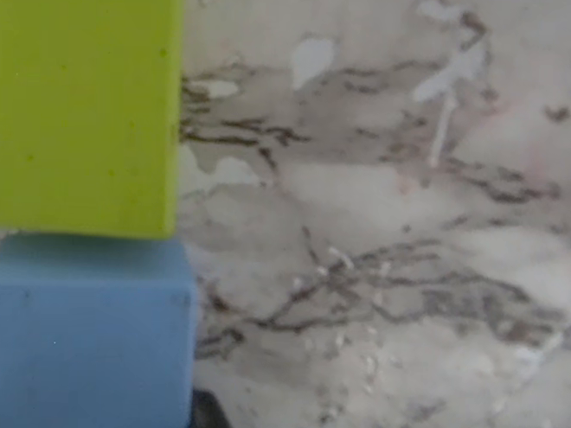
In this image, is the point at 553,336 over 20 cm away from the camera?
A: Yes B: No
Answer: B
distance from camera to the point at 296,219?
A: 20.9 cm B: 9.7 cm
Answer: B
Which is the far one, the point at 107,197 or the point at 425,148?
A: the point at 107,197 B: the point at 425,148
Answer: B
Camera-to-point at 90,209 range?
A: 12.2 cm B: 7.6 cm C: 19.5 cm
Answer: B
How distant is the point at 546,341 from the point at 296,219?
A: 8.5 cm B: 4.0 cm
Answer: B
